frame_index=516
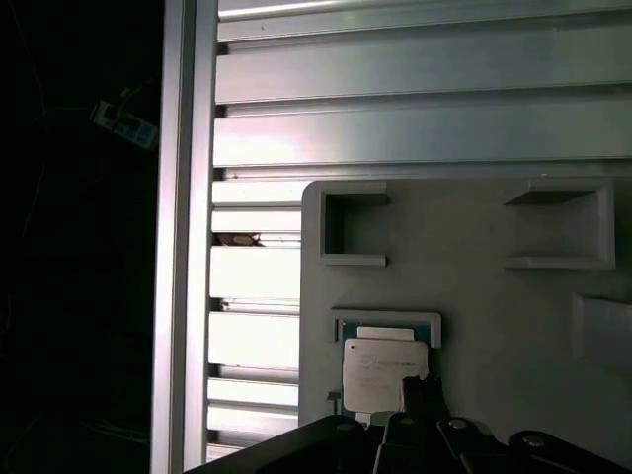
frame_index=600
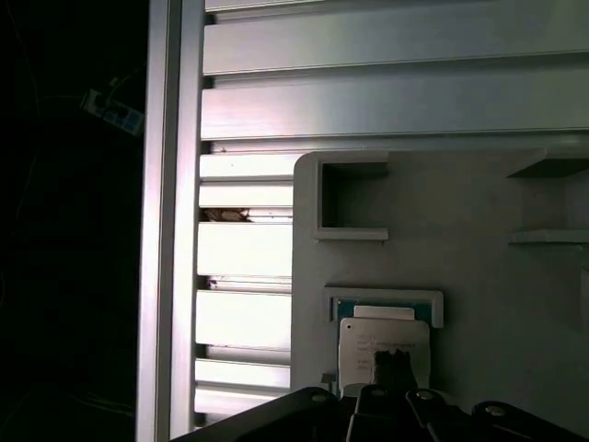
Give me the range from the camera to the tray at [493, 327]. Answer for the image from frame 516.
I'd estimate 7.7 inches.
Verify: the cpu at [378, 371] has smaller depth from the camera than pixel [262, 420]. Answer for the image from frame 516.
Yep.
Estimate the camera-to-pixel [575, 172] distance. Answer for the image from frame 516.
Close to 7.8 inches.
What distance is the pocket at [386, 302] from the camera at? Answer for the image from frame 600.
It's 6.8 inches away.
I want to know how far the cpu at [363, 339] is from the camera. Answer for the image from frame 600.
It's about 6.7 inches away.
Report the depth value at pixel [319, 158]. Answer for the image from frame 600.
6.2 inches from the camera.
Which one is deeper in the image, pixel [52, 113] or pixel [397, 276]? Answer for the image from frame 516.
It would be pixel [52, 113].
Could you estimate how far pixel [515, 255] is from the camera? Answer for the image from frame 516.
The depth is 7.6 inches.
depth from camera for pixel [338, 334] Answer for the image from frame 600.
6.9 inches from the camera.
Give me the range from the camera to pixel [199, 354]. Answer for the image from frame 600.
It's 8.1 inches away.
